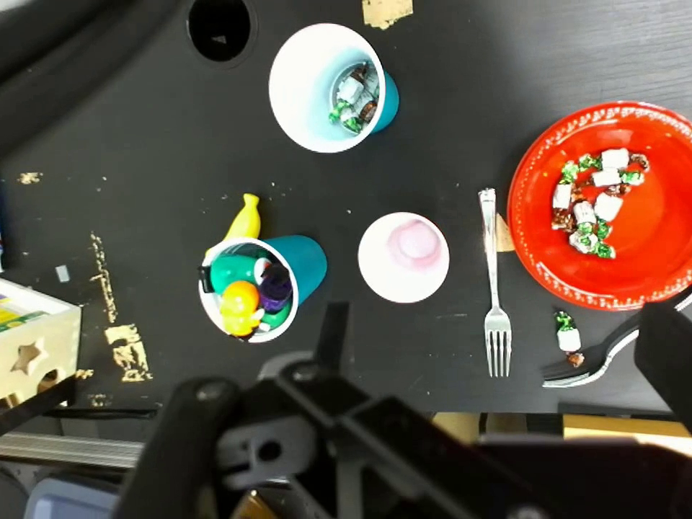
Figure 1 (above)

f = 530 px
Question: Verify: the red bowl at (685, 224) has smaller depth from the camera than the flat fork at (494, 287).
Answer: Yes

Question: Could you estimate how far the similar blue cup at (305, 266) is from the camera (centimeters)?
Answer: 52.5

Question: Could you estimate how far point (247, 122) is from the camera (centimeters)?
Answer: 57.9

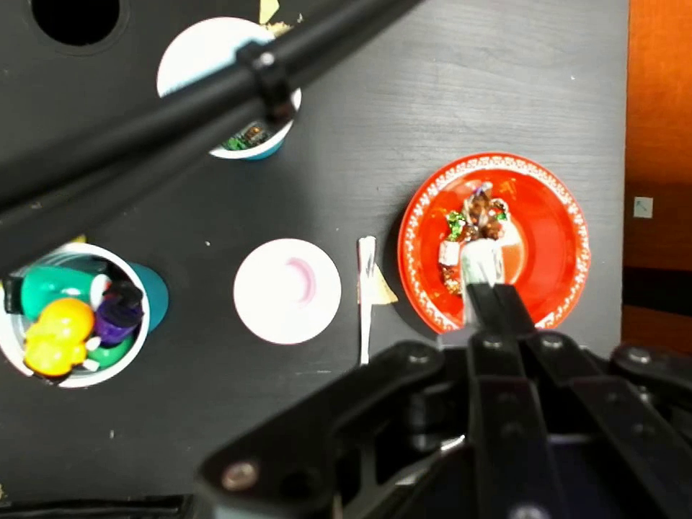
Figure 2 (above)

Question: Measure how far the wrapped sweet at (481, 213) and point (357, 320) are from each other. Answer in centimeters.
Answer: 15.6

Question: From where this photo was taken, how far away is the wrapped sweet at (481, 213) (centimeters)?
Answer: 49.4

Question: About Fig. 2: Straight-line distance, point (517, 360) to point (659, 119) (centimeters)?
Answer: 146.5

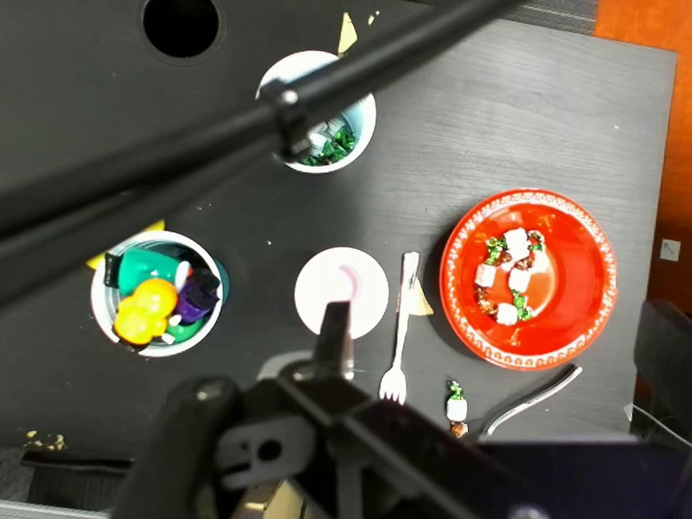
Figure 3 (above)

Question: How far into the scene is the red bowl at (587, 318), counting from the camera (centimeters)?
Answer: 51.0

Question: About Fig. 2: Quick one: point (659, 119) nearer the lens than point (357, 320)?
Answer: No

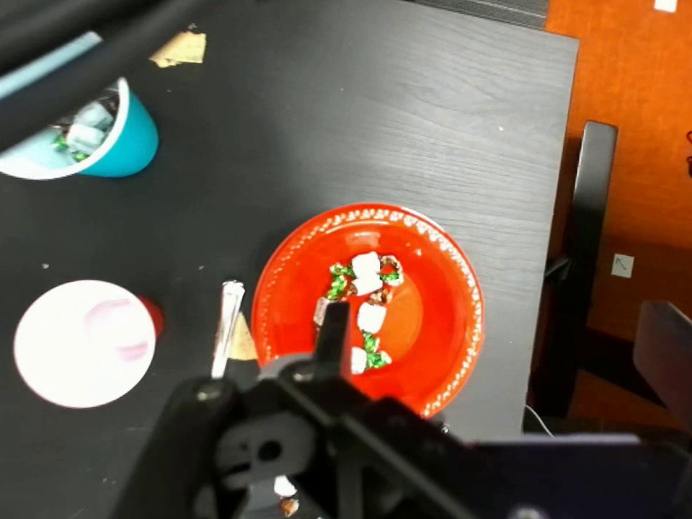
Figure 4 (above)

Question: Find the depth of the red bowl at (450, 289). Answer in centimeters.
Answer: 41.5

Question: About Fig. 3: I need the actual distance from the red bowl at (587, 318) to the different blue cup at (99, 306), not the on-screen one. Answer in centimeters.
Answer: 43.9

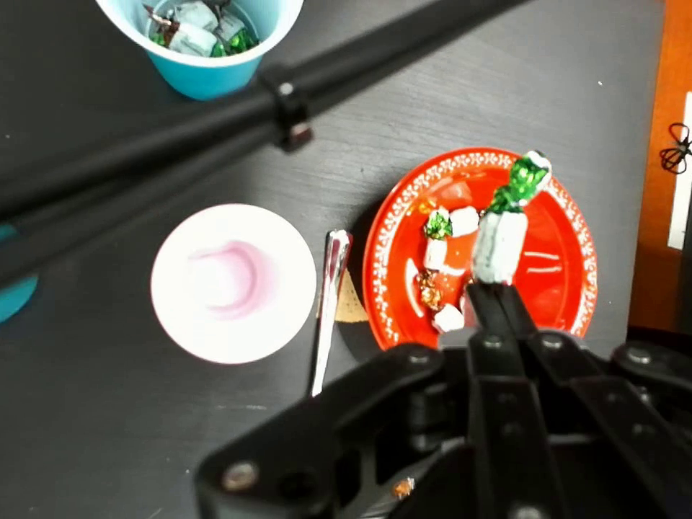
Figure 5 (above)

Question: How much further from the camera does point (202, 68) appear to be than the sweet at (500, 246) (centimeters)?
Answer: 10.2

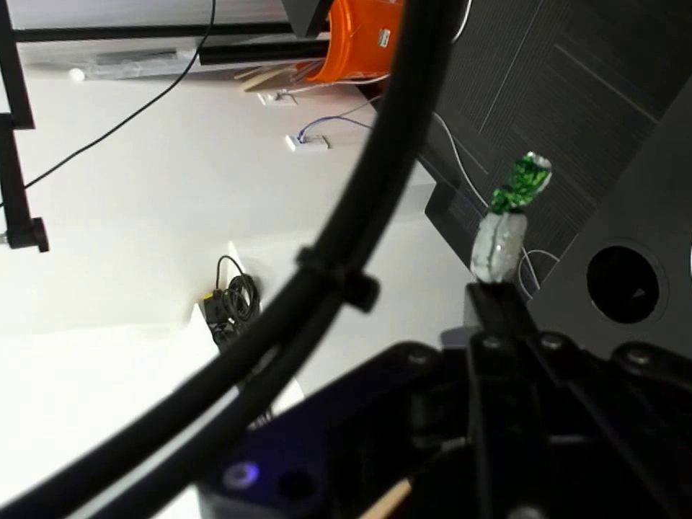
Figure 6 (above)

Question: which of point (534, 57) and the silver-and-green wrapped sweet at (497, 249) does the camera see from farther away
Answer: point (534, 57)

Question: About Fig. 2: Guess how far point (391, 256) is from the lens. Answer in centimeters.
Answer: 50.7

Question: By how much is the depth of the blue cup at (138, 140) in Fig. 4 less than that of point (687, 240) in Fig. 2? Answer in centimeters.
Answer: 93.2

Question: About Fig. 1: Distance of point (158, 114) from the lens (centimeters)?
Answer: 61.2

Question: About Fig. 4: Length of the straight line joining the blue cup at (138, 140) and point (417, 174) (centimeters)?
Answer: 21.7

